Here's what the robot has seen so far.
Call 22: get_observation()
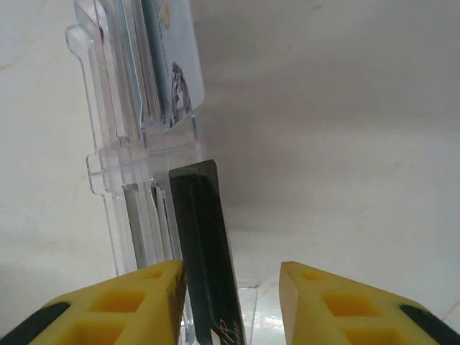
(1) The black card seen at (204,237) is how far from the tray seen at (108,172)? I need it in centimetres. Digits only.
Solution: 14.2
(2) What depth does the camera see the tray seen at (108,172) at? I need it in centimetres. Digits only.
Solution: 21.8
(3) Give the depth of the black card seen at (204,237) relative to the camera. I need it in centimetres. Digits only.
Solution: 10.6
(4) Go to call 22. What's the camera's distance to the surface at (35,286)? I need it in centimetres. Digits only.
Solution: 23.4
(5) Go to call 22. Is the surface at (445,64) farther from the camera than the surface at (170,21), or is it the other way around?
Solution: surface at (445,64)
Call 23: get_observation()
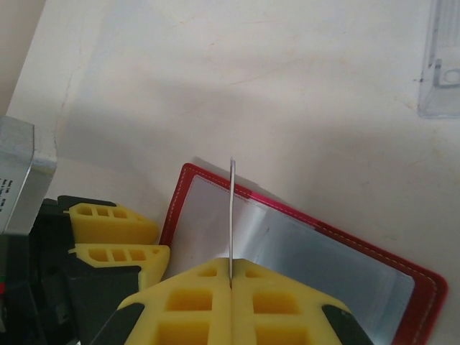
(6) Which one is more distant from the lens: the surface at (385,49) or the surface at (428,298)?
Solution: surface at (385,49)
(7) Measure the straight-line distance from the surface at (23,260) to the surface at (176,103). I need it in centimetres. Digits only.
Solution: 15.2
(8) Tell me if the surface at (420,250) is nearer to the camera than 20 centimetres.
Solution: yes
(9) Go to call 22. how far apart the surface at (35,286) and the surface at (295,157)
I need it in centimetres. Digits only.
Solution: 23.7
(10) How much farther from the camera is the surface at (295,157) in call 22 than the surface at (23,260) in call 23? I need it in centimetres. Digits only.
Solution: 6.2
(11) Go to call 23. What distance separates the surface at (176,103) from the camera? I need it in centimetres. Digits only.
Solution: 23.4
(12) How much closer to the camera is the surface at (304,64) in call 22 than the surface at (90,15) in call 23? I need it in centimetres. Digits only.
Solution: 17.5
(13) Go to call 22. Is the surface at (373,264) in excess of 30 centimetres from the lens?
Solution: no
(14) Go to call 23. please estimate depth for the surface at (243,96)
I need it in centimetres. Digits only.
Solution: 19.6
